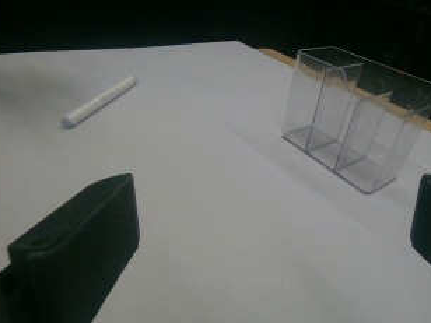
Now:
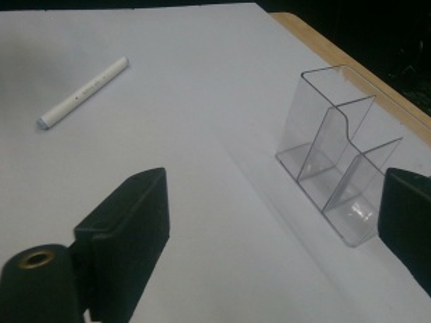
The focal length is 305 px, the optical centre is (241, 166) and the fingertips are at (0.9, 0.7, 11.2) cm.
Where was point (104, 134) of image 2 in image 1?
[124, 129]
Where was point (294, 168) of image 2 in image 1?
[301, 143]
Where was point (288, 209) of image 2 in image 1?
[303, 173]
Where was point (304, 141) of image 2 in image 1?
[304, 125]
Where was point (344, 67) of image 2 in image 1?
[333, 48]
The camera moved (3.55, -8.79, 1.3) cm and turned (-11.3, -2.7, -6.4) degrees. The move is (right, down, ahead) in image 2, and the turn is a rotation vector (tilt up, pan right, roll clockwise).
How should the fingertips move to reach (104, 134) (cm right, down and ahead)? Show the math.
In image 1: (124, 129)
Lens distortion: small
With the camera's turn undone = (124, 129) rotated by (11.3, 2.7, 6.4) degrees = (143, 54)
Parallax in y = 54 - 134 = -80 px
Pixels from centre = 54 - 166 = -112 px
Depth = (focal length * move down - pixels from centre * move ahead) / parallax = (305 * (-8.79) - (-112) * 1.3) / (-80) = (-2680.95 - (-145.6)) / (-80) = -2535.35 / (-80) = 31.7 cm
Right of the camera = (x - centre x) * depth / focal length = (104 - 241) * 31.7 / 305 = -14.2 cm
Down from the camera = (y - centre y) * depth / focal length = (134 - 166) * 31.7 / 305 = -3.3 cm
Offset = (right, down, depth) - fingertips = (-14.2, -3.3, 31.7) - (0.9, 0.7, 11.2) = (-15.1, -4.0, 20.5) cm
Between the fingers? no
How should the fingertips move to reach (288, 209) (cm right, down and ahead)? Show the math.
In image 1: (303, 173)
Lens distortion: small
With the camera's turn undone = (303, 173) rotated by (11.3, 2.7, 6.4) degrees = (321, 120)
Parallax in y = 120 - 209 = -89 px
Pixels from centre = 120 - 166 = -46 px
Depth = (focal length * move down - pixels from centre * move ahead) / parallax = (305 * (-8.79) - (-46) * 1.3) / (-89) = (-2680.95 - (-59.8)) / (-89) = -2621.15 / (-89) = 29.5 cm
Right of the camera = (x - centre x) * depth / focal length = (288 - 241) * 29.5 / 305 = 4.5 cm
Down from the camera = (y - centre y) * depth / focal length = (209 - 166) * 29.5 / 305 = 4.2 cm
Offset = (right, down, depth) - fingertips = (4.5, 4.2, 29.5) - (0.9, 0.7, 11.2) = (3.6, 3.5, 18.3) cm
Between the fingers? no
